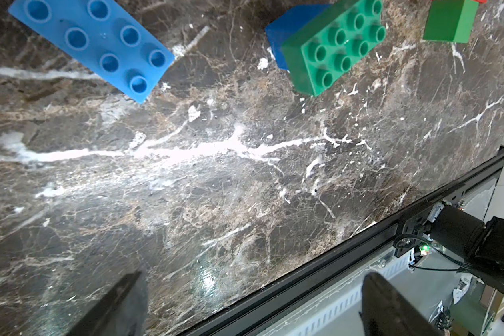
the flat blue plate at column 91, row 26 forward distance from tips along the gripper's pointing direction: 0.071 metres
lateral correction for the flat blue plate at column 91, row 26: left
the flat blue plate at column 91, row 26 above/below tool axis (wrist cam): up: 0.074 metres
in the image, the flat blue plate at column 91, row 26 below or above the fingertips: above
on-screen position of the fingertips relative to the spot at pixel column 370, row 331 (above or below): above
